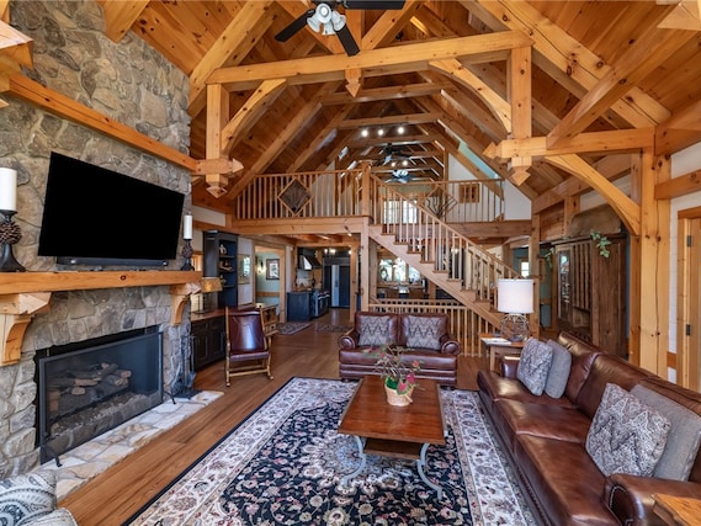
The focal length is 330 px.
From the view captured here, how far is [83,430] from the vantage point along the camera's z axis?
9.03ft

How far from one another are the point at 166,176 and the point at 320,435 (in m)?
3.17

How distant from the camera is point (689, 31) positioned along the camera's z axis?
1.61 meters

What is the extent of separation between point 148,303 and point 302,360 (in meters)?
2.63

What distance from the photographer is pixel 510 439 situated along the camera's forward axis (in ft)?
7.60

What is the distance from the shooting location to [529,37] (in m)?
3.26

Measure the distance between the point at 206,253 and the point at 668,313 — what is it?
252 inches

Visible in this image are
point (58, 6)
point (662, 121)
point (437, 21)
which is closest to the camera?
point (58, 6)

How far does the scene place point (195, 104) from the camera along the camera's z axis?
4.21 metres

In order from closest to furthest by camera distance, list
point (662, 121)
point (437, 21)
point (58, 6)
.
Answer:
point (58, 6) < point (662, 121) < point (437, 21)

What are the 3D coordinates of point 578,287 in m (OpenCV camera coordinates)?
(3.57, 0.39, 5.08)

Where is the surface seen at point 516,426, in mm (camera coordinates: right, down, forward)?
(1164, 1147, 2273)

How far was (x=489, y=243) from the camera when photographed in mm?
10295

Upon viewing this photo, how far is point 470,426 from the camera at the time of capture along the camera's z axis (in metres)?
3.11

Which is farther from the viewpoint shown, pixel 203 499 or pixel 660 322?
pixel 660 322

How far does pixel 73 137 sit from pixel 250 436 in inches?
115

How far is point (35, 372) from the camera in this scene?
2.43 metres

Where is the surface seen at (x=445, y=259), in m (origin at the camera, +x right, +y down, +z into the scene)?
(1.81, -0.07, 6.21)

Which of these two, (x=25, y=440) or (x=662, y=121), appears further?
(x=662, y=121)

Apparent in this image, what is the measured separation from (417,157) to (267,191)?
215 inches

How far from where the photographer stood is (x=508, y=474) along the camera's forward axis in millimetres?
2388

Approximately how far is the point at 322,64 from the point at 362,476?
13.7 ft

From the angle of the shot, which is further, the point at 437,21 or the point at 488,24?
the point at 437,21
